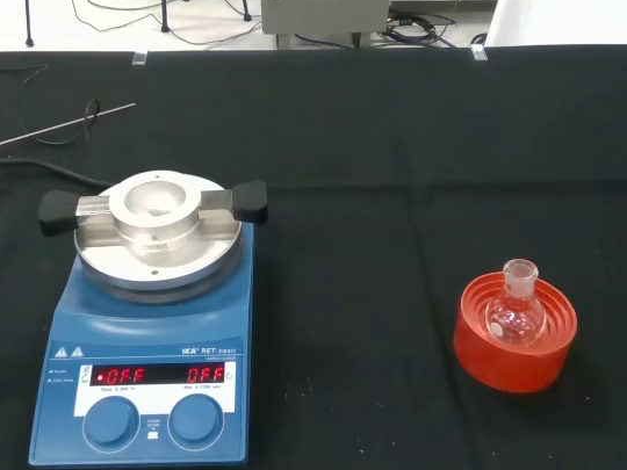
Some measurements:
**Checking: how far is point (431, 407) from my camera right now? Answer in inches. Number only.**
23

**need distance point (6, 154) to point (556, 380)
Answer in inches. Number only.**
26

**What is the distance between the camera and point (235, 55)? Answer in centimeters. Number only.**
104

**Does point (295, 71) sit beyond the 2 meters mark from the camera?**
No.

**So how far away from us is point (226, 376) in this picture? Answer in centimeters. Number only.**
55

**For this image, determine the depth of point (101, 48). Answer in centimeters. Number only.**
259

